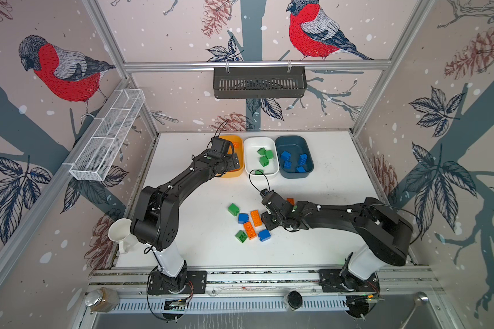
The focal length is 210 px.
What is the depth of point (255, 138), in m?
1.110
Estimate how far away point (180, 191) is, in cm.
51.3
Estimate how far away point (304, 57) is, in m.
0.956
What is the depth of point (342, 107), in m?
1.162
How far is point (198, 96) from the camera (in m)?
1.103
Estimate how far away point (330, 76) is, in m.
1.019
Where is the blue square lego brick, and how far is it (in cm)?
(286, 156), 108.7 cm
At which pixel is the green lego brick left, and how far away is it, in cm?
(234, 210), 90.2 cm
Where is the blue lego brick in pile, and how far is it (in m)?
(241, 216), 0.895 m
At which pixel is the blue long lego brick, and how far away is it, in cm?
(303, 158), 103.4 cm
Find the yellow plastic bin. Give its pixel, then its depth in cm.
(237, 138), 112.8 cm
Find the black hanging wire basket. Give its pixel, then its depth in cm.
(228, 85), 95.6 cm
